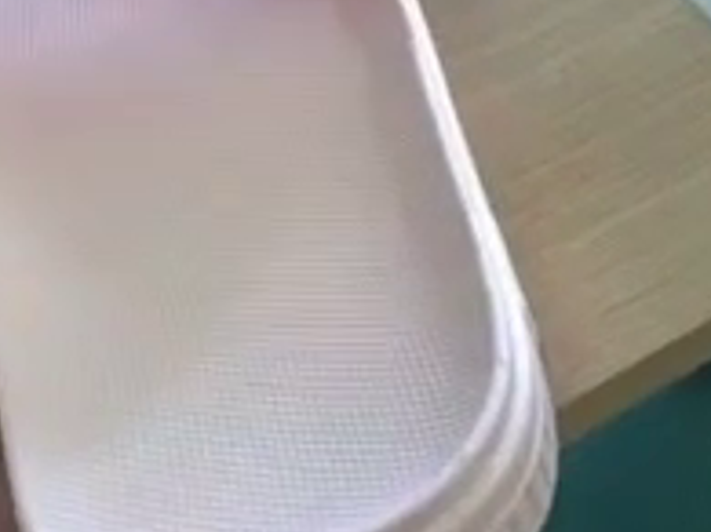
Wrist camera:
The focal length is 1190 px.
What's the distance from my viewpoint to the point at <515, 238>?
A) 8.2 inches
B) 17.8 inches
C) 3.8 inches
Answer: A
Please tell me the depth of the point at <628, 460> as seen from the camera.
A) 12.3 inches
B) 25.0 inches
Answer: A
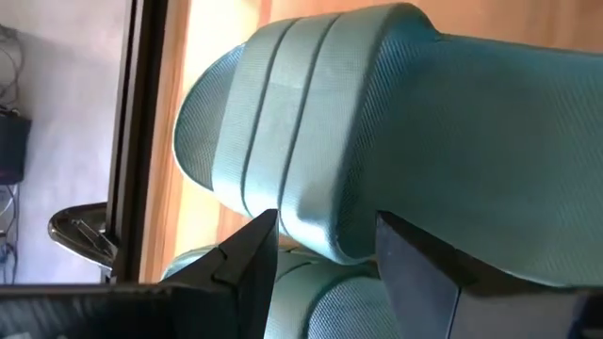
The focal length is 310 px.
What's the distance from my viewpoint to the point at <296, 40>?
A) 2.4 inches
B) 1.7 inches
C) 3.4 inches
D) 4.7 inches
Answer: D
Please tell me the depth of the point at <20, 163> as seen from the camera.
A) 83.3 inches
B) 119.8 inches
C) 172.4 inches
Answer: A
